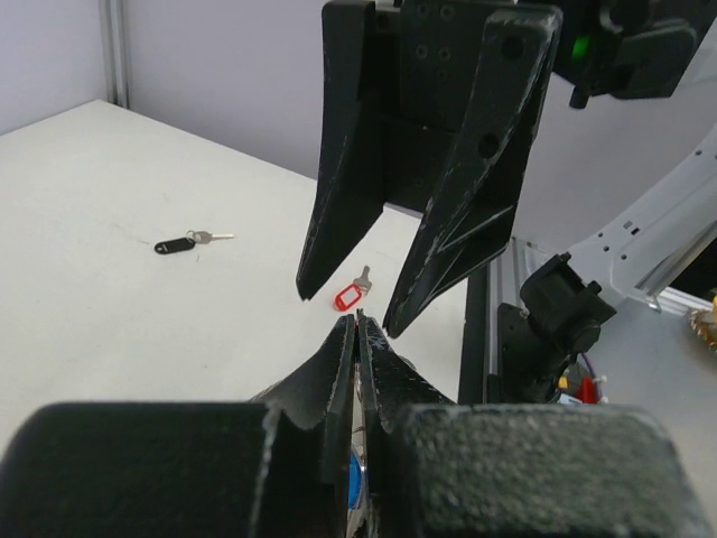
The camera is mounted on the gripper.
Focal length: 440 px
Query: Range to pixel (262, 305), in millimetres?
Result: 510 millimetres
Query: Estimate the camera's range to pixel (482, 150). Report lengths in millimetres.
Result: 161 millimetres
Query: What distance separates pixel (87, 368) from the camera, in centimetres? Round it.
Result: 39 centimetres
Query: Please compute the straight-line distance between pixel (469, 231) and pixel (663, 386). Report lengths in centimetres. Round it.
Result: 57 centimetres
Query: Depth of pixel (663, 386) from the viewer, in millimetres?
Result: 592 millimetres
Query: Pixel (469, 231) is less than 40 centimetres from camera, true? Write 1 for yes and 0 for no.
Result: 1
